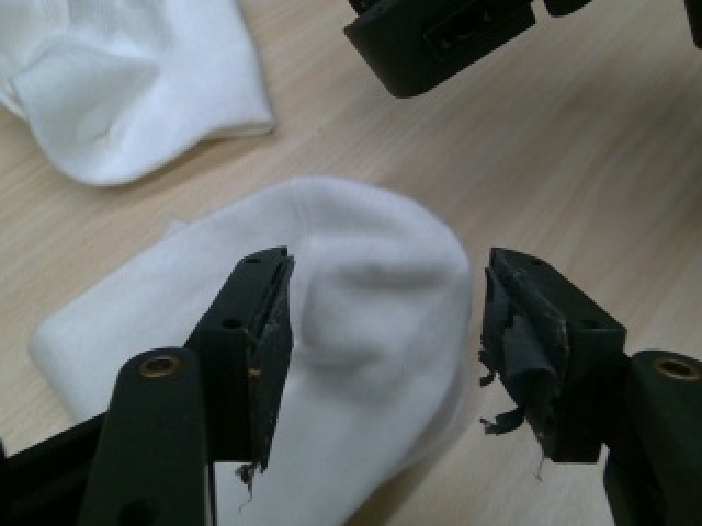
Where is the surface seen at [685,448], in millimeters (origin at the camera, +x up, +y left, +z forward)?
(-20, -36, 52)

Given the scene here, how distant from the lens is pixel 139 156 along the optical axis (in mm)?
153

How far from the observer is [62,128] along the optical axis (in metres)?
0.14

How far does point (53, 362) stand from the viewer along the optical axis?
104 millimetres

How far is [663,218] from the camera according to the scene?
0.516 ft

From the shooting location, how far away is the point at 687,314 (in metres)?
0.14

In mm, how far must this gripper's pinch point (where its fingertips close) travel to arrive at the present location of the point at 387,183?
59

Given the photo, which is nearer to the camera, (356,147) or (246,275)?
(246,275)

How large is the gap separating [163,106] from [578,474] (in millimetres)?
168

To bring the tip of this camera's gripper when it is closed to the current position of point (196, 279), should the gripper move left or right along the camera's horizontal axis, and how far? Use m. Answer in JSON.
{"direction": "left", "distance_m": 0.043}

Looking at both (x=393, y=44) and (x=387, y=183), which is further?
(x=387, y=183)

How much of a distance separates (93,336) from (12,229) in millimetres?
74

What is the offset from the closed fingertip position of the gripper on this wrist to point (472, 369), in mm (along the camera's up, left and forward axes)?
(-21, -24, 16)

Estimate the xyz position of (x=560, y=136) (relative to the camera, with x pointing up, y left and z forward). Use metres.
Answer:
(0.046, -0.077, 0.174)

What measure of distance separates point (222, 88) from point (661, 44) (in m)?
0.18

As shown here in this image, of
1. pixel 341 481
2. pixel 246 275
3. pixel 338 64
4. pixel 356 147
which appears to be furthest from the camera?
pixel 338 64

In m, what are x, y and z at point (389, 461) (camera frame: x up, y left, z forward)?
(-0.046, -0.009, 0.111)

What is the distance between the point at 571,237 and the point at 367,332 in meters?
0.09

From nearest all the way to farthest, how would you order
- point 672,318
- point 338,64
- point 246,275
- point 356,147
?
1. point 246,275
2. point 672,318
3. point 356,147
4. point 338,64

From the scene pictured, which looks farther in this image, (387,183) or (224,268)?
(387,183)

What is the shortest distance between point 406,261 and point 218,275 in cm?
4.2

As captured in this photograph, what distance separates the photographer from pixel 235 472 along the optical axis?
9.8cm

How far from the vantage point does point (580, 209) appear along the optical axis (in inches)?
6.22

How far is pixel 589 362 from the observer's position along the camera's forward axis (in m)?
0.07

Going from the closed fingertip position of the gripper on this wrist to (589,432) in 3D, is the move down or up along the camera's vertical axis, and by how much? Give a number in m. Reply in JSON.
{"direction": "down", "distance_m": 0.019}

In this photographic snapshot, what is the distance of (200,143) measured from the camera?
168 mm

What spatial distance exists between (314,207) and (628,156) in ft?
0.43
